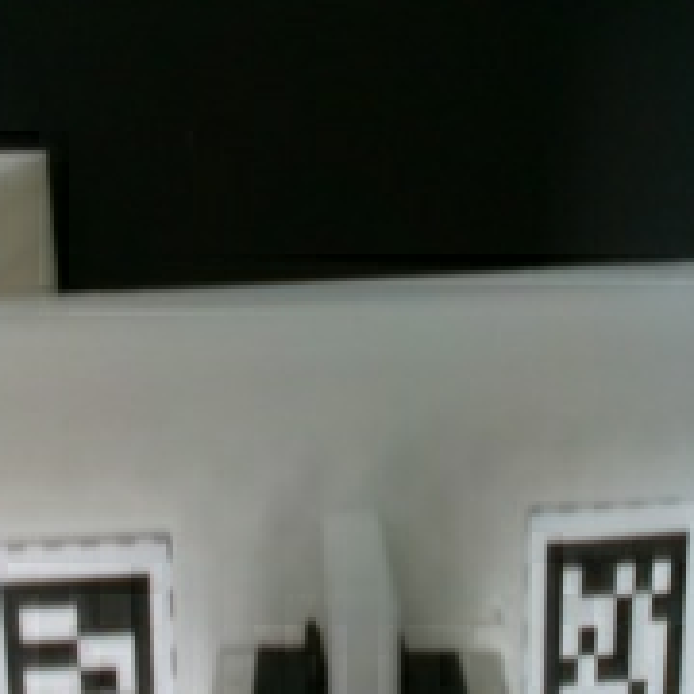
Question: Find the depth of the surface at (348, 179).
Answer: 132mm

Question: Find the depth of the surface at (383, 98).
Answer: 130mm

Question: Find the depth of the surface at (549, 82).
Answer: 131mm

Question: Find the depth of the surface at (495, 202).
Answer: 134mm

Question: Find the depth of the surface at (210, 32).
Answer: 126mm

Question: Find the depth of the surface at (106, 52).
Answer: 126mm

